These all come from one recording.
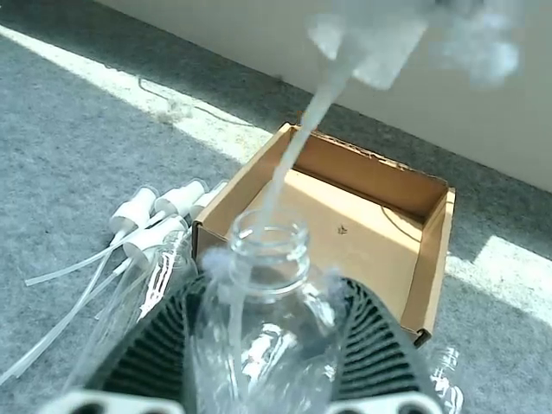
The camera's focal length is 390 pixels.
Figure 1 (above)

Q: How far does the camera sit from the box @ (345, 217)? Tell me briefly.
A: Around 32.8 centimeters.
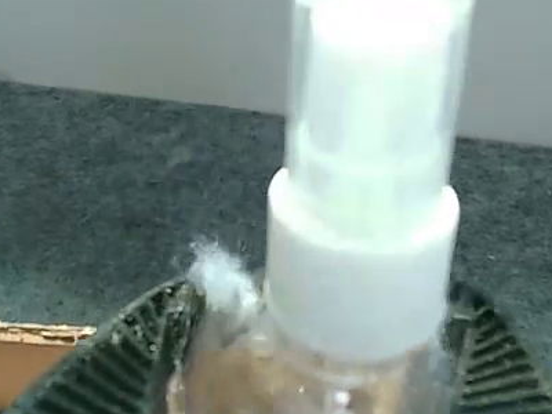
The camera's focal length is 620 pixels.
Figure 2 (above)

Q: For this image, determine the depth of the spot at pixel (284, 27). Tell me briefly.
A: Roughly 23.8 centimeters from the viewpoint.
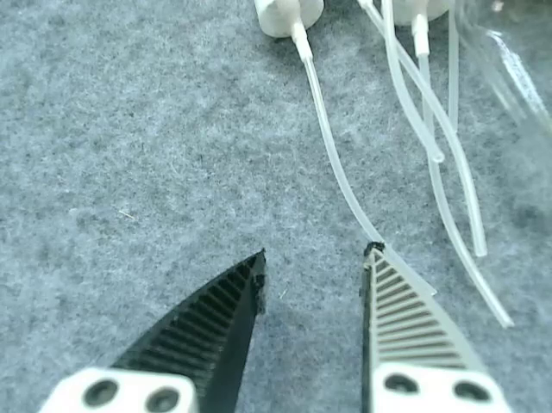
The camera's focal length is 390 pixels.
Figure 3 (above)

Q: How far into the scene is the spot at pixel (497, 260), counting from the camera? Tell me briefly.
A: 12.7 centimeters.
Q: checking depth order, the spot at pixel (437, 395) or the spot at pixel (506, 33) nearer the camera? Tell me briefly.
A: I'd say the spot at pixel (437, 395).
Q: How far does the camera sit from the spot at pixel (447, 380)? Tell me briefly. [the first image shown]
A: Approximately 23.6 centimeters.
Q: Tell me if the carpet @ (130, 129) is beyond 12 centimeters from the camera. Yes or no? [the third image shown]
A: yes
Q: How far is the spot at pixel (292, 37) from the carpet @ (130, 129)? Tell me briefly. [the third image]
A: 7.0 centimeters or so.
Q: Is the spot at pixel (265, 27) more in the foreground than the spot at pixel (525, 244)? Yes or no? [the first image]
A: no
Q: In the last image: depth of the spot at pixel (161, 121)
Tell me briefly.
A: Depth: 15.0 centimeters.
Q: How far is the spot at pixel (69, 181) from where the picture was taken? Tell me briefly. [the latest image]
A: The spot at pixel (69, 181) sits about 15.2 centimeters away.
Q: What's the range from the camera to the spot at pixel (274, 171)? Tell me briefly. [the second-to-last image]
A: That's 24.5 centimeters.
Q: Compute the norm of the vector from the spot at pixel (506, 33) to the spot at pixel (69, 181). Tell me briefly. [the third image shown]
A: 16.9 centimeters or so.
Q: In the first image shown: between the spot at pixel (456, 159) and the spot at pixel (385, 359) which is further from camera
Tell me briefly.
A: The spot at pixel (456, 159) lies farther out.
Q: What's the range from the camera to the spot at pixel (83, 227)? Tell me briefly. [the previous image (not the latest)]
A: Estimated at 22.5 centimeters.
